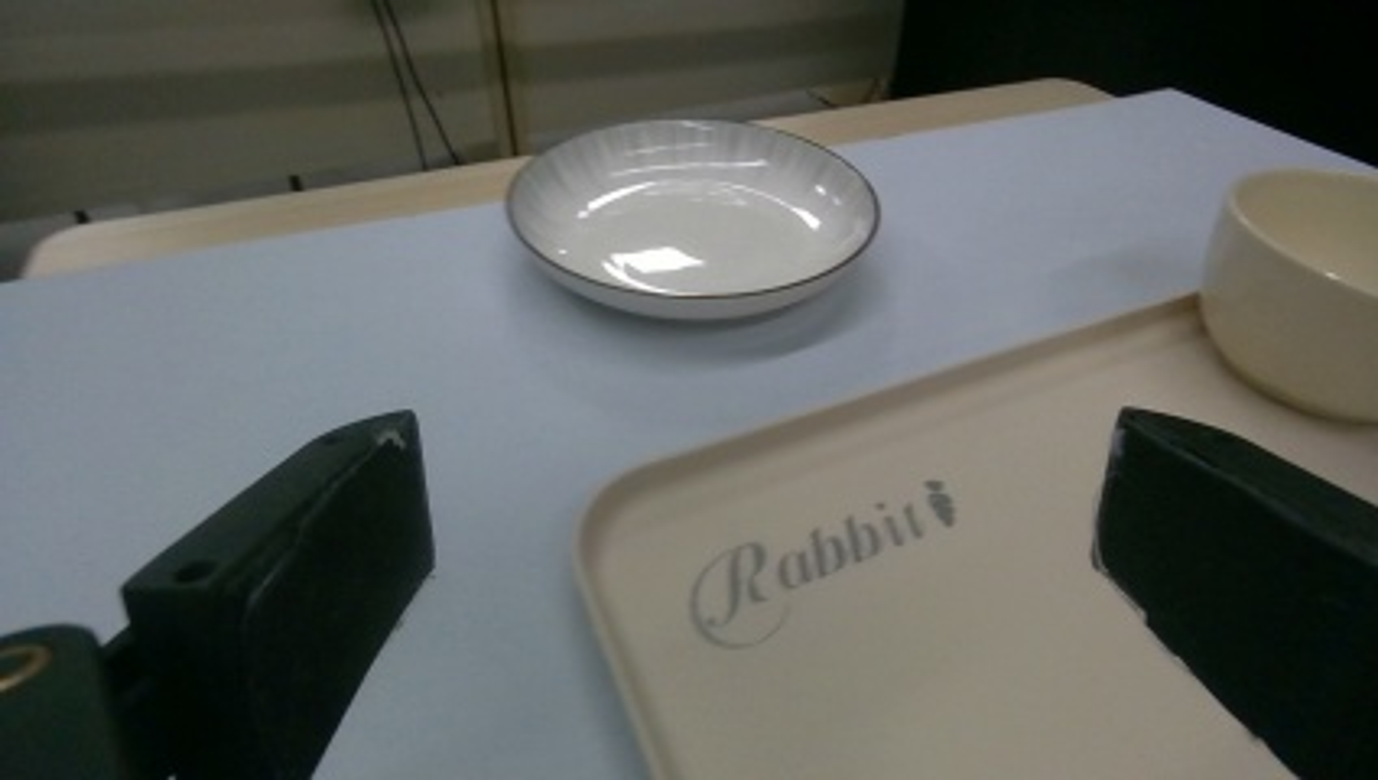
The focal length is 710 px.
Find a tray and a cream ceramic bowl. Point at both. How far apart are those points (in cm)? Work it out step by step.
Tray: at (862, 622), depth ≈ 21.2 cm
Cream ceramic bowl: at (697, 219), depth ≈ 37.9 cm
Gap in the image plane ≈ 16.9 cm
Depth gap = 37.9 - 21.2 = 16.7 cm
Straight-line distance = √(gap in the image plane² + depth gap²) = √(16.9² + 16.7²) = 23.8 cm
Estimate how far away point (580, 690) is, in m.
0.20
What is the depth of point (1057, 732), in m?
0.19
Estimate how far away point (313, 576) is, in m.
0.07
